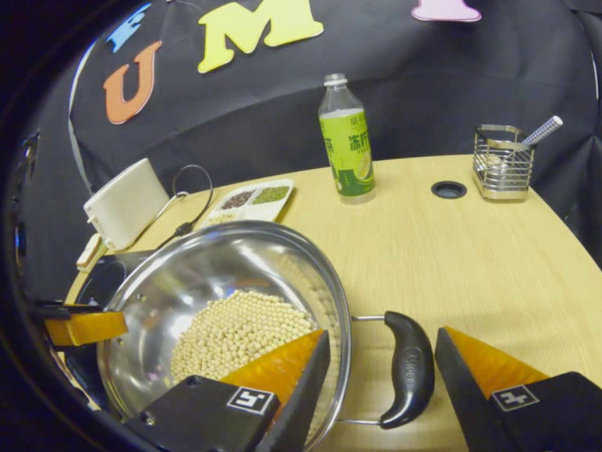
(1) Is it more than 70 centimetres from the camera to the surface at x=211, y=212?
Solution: no
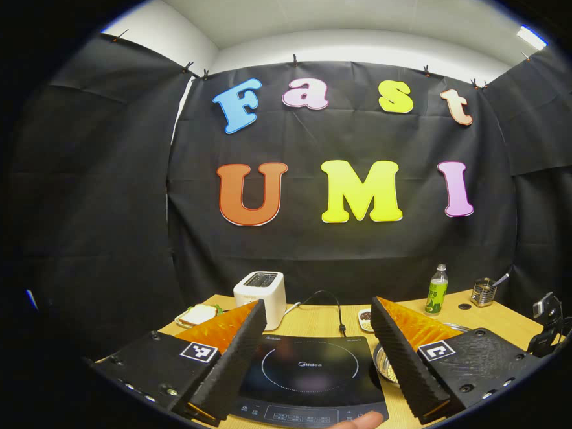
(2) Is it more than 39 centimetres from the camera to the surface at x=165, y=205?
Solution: yes
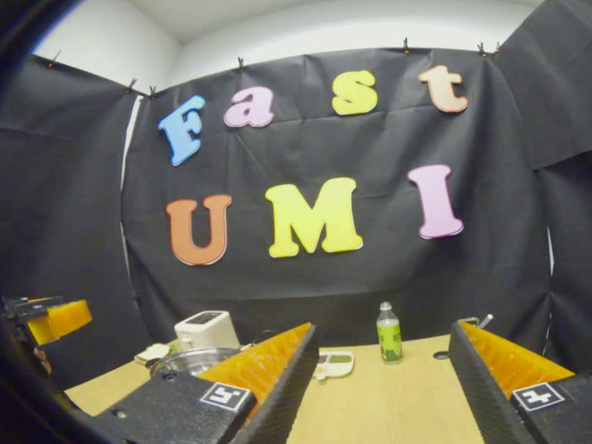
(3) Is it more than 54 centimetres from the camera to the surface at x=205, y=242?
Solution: yes
